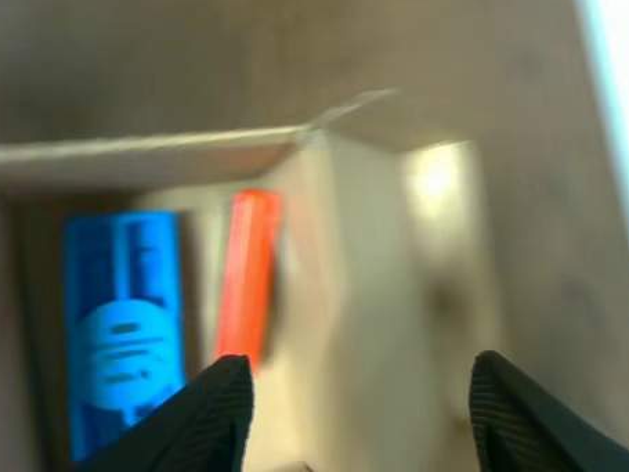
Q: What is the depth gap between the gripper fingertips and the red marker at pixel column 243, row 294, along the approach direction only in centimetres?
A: About 13.5 cm
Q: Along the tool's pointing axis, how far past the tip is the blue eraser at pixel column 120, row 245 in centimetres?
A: About 13.6 cm
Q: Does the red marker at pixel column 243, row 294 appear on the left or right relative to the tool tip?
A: Left
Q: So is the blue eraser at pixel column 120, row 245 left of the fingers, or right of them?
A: Left
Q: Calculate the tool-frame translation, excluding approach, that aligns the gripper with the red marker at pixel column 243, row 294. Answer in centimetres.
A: 6.3 cm left / 6.7 cm down
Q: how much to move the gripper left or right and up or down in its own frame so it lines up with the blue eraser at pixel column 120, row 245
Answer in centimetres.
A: 12.6 cm left / 3.8 cm down
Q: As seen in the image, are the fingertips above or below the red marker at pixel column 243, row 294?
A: Below
